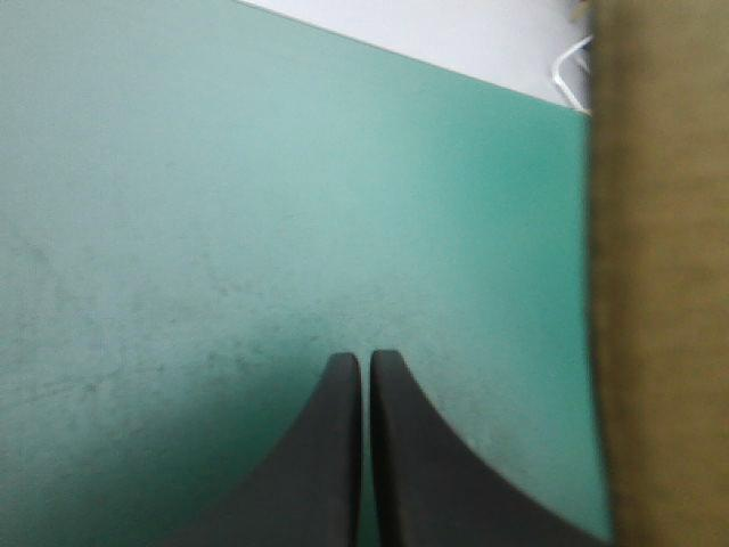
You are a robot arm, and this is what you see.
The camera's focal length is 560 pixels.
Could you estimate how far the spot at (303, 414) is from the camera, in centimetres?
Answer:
~9.0 centimetres
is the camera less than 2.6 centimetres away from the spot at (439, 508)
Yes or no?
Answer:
no
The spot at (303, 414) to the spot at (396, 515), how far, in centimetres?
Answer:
~2.9 centimetres
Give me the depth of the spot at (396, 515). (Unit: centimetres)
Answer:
~6.5 centimetres
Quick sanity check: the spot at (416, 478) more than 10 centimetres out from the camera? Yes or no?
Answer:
no
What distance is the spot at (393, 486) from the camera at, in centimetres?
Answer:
~7.2 centimetres
